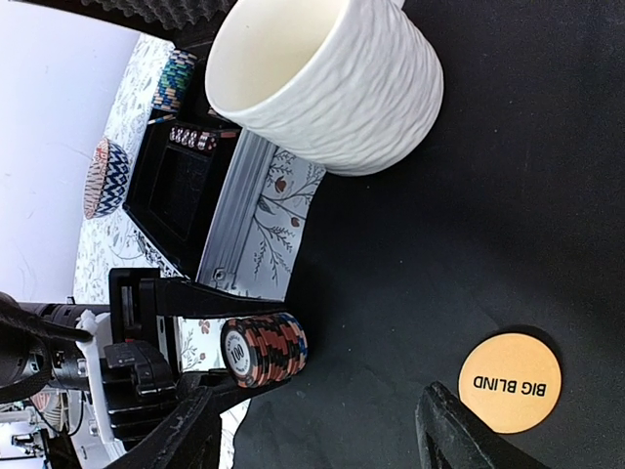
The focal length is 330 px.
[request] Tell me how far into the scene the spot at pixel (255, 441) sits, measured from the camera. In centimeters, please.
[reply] Seen from the camera, the spot at pixel (255, 441) lies at a depth of 21.3cm.
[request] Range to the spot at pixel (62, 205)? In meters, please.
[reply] The depth of the spot at pixel (62, 205) is 0.635m.
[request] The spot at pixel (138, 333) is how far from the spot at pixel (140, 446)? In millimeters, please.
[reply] As the crow flies, the spot at pixel (140, 446) to the spot at pixel (138, 333) is 115mm.
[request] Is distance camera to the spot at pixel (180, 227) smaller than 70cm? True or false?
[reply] True.
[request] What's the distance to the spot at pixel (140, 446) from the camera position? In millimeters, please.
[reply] Relative to the camera, the spot at pixel (140, 446) sits at a depth of 59mm.
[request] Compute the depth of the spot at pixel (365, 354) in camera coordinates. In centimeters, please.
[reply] Relative to the camera, the spot at pixel (365, 354) sits at a depth of 17.1cm.
